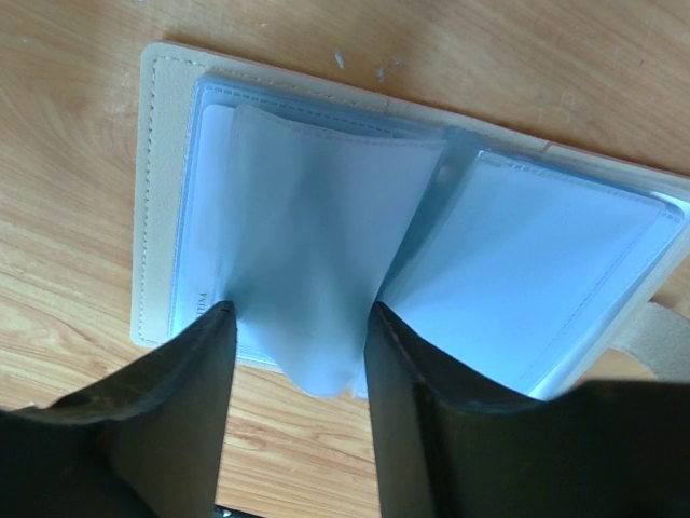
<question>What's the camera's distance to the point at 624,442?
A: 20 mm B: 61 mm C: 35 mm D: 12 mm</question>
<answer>C</answer>
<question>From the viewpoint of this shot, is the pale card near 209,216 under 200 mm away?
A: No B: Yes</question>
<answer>B</answer>
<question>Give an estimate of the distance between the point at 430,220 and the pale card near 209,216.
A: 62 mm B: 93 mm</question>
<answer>A</answer>
